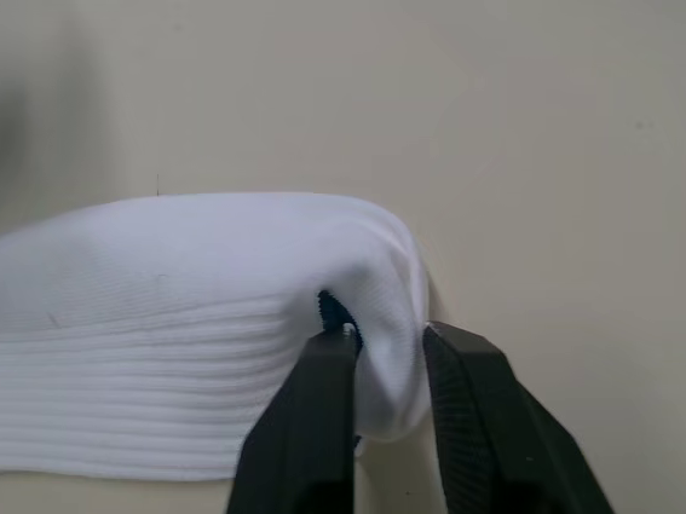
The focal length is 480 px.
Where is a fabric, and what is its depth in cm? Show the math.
Position in the image: (138, 327)
Edges: (196, 195), (196, 479)
Apparent span = 479 - 195 = 284 px
Actual span ≈ 7.2 cm
Distance = focal length * actual span / apparent span = 480 * 7.2 / 284 = 12.2 cm
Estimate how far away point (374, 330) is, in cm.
9.4
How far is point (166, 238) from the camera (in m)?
0.121
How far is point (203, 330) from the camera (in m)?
0.105
